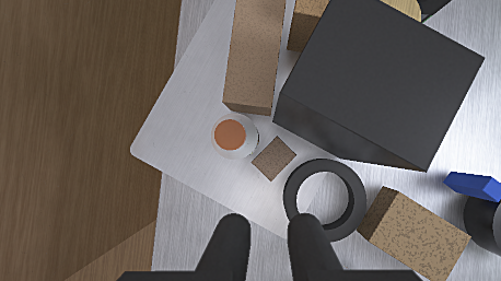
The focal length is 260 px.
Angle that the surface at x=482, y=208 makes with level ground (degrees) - 90°
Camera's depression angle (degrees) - 86°
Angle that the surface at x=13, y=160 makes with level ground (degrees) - 90°
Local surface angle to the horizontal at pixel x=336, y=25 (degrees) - 0°
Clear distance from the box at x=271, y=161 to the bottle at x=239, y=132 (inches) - 0.3 in
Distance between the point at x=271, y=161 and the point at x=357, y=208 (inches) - 5.0 in
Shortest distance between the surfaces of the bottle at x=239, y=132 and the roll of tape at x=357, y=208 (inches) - 2.3 in
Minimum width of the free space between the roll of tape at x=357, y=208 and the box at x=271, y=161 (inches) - 0.5 in
